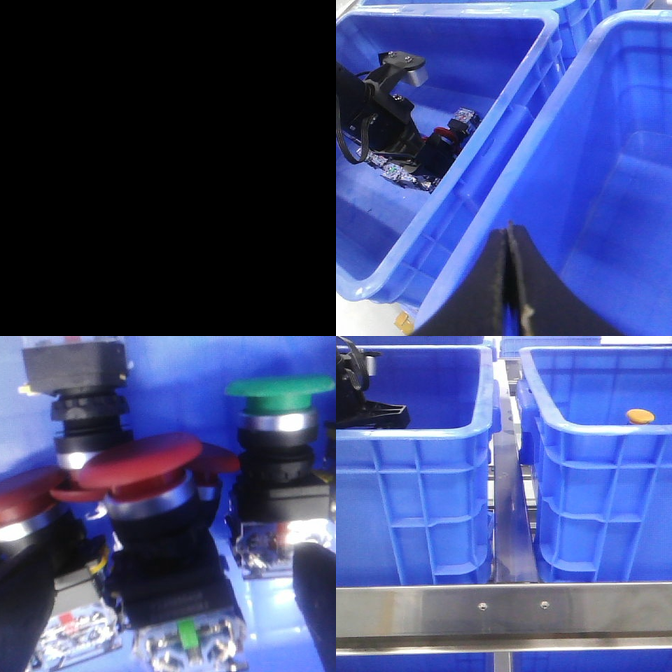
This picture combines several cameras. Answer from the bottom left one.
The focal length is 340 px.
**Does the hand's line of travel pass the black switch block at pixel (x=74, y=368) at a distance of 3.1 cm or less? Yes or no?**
no

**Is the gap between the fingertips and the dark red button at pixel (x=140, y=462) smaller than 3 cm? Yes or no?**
no

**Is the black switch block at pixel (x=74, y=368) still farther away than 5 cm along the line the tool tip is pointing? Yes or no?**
no

